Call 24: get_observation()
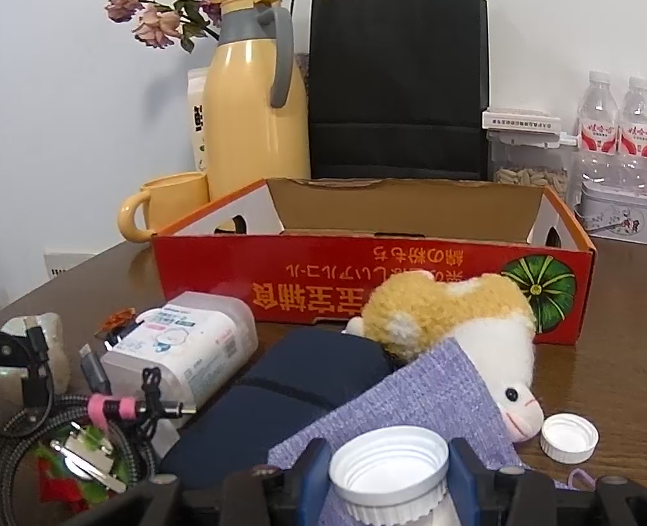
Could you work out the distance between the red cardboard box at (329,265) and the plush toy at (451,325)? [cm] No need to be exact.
11 centimetres
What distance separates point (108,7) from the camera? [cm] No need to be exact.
67 centimetres
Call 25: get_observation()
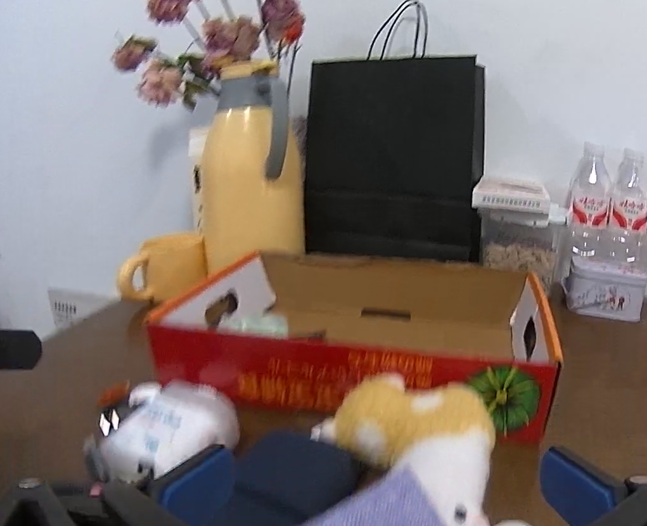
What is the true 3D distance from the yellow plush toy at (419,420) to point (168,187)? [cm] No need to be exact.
87 centimetres
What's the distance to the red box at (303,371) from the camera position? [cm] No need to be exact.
34 centimetres
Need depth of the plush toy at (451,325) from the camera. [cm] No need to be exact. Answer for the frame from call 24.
25 centimetres
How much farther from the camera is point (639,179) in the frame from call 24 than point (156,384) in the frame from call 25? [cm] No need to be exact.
14 centimetres
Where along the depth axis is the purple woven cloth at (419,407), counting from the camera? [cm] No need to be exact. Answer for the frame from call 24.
19 centimetres
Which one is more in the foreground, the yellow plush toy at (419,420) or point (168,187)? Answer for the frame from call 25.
The yellow plush toy at (419,420)
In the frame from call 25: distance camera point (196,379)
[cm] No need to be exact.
38 centimetres
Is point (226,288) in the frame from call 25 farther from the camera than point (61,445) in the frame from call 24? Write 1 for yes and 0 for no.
1
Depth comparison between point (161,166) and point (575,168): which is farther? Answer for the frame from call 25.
Point (161,166)
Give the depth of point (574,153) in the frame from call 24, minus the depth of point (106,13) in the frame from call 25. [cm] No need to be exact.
-42 centimetres
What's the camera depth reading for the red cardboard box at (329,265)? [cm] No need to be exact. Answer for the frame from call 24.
33 centimetres
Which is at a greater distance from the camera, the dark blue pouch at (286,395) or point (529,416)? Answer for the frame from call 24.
The dark blue pouch at (286,395)
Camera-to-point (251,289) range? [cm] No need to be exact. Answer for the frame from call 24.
35 centimetres
